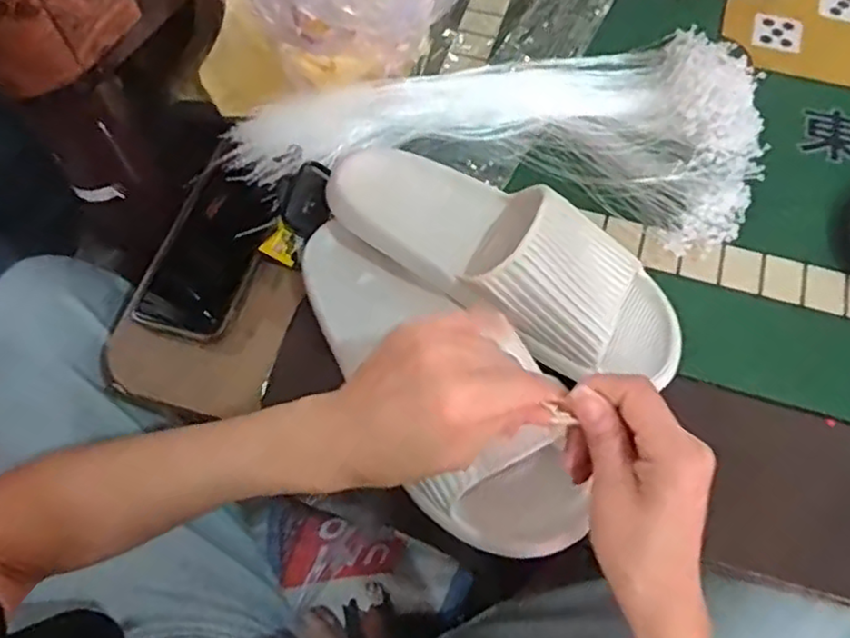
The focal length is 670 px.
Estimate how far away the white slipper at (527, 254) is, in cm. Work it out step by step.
Edge pixels: (345, 157), (672, 379)
True span across the view: about 27.4 cm
Span in pixels = sqrt((672 - 345)^2 + (379 - 157)^2) = 395 px
Distance from the camera = focal length * true span / span in pixels = 670 * 27.4 / 395 = 46.5 cm
